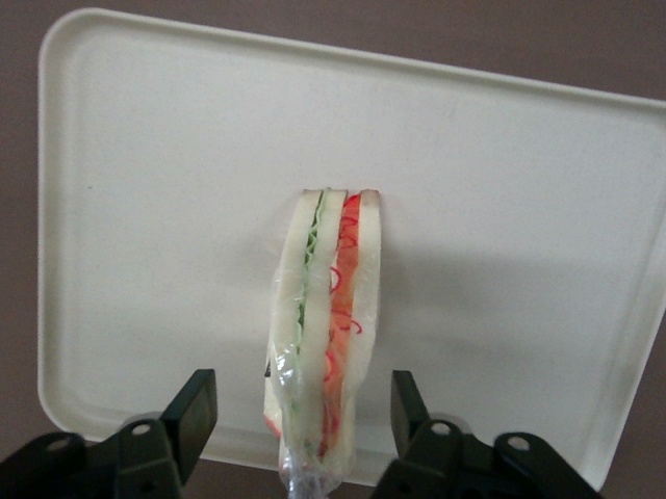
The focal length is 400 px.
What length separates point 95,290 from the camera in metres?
0.258

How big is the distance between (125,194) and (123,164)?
18mm

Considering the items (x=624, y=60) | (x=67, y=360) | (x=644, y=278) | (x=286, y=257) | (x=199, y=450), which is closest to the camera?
(x=199, y=450)

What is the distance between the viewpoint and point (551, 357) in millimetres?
257

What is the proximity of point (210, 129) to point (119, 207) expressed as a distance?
75 mm

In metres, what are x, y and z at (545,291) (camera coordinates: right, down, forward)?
(0.130, 0.023, 0.248)

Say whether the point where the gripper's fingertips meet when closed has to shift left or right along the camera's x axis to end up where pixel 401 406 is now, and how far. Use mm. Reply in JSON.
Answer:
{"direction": "right", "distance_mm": 33}

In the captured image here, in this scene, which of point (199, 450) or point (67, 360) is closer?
point (199, 450)

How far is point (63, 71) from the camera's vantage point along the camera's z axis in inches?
9.05

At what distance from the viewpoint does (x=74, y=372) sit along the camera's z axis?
27.1 cm

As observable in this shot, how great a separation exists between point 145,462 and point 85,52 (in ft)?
0.764

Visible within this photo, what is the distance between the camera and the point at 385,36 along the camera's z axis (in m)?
0.222

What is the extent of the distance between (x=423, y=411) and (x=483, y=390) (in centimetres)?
16.2

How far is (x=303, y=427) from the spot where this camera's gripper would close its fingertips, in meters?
0.027

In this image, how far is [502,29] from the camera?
220 millimetres

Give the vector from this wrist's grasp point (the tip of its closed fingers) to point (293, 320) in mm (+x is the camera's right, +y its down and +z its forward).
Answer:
(-6, -23, 16)

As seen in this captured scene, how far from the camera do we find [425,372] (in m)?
0.262

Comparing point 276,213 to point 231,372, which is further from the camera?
point 231,372

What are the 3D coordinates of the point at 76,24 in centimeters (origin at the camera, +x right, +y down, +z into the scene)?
(-14.5, -12.9, 22.5)

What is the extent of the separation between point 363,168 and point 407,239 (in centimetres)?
5.0

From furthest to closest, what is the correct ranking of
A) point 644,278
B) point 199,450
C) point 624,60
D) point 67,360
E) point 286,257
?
point 67,360 > point 644,278 > point 624,60 > point 286,257 > point 199,450

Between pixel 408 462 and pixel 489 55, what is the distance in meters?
0.216

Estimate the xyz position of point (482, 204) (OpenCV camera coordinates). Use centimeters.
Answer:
(8.7, -3.0, 23.9)

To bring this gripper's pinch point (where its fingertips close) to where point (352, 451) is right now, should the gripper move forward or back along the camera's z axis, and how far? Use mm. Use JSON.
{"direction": "forward", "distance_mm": 35}

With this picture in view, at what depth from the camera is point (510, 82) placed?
0.732 ft

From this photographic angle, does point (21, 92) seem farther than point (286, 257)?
Yes

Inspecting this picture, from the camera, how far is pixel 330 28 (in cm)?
22.3
